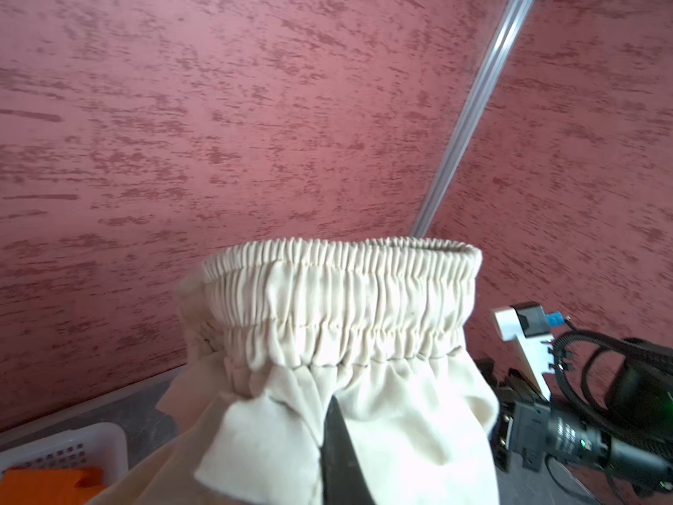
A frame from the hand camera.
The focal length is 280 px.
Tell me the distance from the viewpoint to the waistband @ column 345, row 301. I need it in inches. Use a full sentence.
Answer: Looking through the camera, the waistband @ column 345, row 301 is about 3.7 inches away.
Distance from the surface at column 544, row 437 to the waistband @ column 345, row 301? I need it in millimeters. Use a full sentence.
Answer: The actual distance between the waistband @ column 345, row 301 and the surface at column 544, row 437 is close to 308 millimeters.
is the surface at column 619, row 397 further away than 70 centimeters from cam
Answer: no
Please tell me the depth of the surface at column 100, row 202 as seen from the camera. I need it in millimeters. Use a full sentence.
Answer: The surface at column 100, row 202 sits 348 millimeters from the camera.
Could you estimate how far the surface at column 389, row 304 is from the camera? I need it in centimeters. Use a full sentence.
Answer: The distance between the lens and the surface at column 389, row 304 is 9.9 centimeters.
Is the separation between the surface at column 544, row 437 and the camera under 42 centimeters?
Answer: yes
